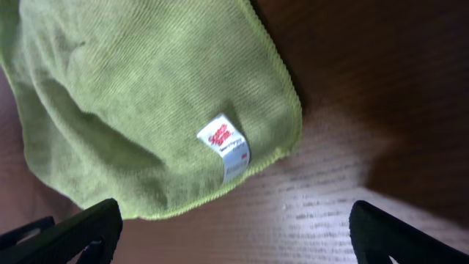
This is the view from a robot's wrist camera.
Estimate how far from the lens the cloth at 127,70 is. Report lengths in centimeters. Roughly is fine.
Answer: about 17 cm
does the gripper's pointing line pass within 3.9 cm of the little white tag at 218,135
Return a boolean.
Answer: true
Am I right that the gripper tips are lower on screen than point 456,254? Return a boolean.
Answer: false
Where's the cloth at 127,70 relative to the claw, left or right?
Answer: left
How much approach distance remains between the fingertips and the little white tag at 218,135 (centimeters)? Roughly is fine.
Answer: about 5 cm
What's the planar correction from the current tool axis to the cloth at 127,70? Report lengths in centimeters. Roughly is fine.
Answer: left: 7 cm, then up: 4 cm
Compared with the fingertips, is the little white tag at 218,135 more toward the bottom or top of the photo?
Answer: top
